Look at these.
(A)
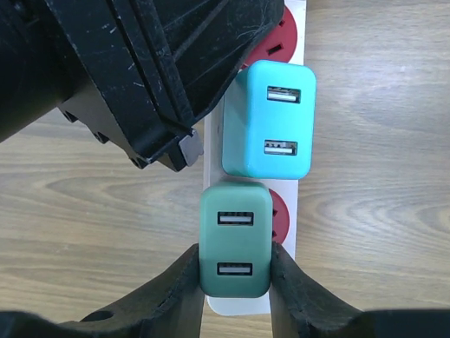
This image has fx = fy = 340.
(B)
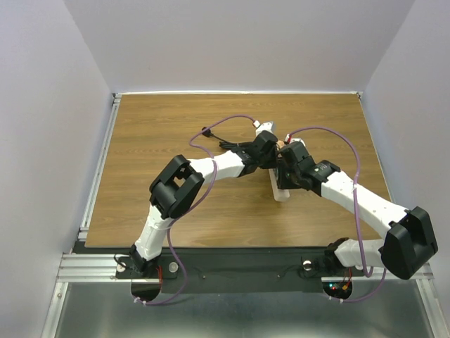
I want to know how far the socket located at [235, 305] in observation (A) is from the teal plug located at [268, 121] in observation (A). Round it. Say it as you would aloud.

four inches

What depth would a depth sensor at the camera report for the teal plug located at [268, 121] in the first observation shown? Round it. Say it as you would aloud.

five inches

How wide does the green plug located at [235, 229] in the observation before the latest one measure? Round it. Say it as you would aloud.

one inch

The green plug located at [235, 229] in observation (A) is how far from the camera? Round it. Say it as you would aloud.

five inches

